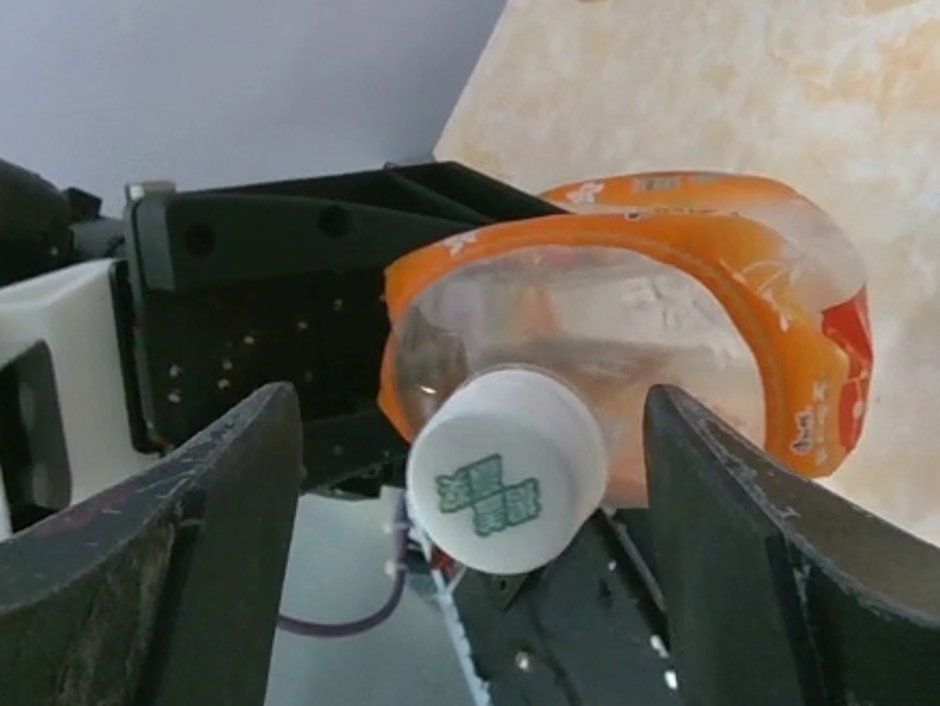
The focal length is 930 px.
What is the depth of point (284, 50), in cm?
70.4
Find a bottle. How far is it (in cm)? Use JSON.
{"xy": [683, 286], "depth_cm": 18.3}
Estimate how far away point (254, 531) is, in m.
0.113
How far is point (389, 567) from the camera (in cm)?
59.1
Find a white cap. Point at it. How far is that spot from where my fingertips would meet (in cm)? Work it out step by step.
Where the fingertips would meet: at (473, 400), depth ≈ 14.9 cm
White cap: at (507, 458), depth ≈ 14.6 cm
Forward = object depth − fingertip depth = 14.6 − 14.9 = -0.3 cm
Right of the fingertips ≈ 0.5 cm
Down from the fingertips ≈ 0.9 cm
Total distance = √(forward² + right² + down²) = √((-0.3)² + 0.5² + 0.9²) = 1.1 cm
